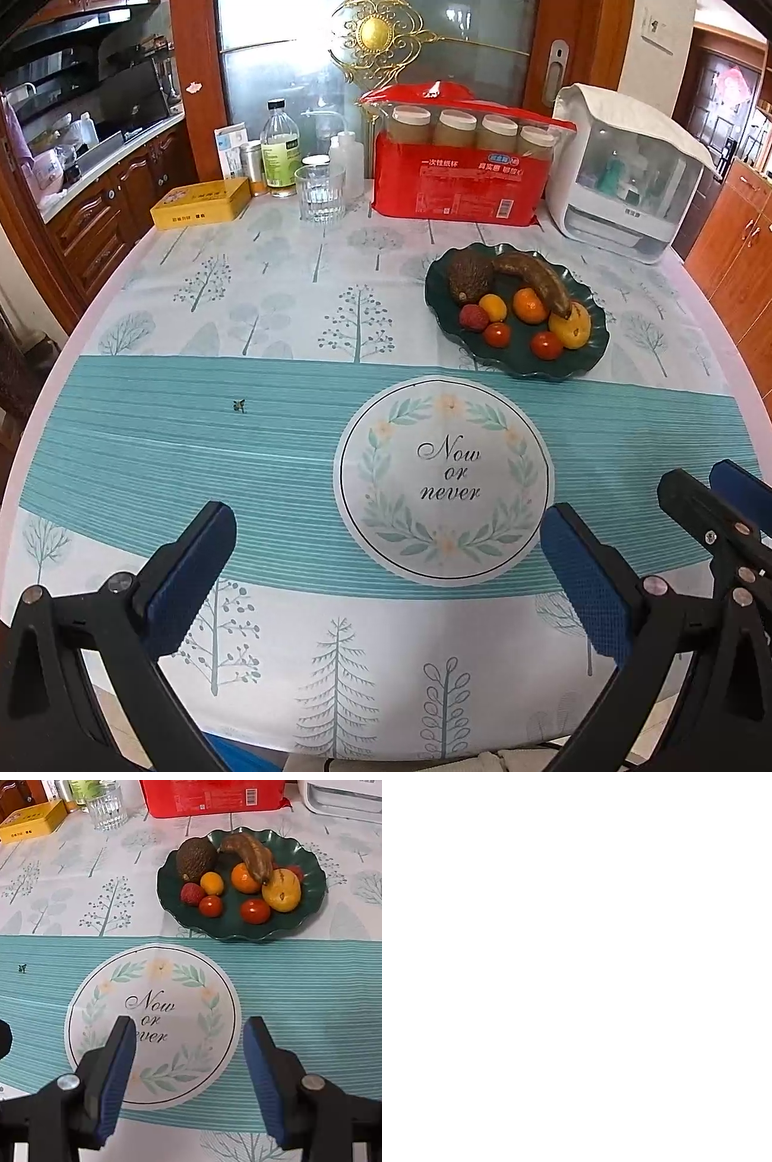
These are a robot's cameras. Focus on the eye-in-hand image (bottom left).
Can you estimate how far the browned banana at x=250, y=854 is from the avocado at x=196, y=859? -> about 0.083 m
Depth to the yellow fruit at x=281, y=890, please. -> about 0.355 m
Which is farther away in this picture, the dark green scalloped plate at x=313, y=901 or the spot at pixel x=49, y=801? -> the spot at pixel x=49, y=801
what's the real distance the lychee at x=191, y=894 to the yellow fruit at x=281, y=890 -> about 0.119 m
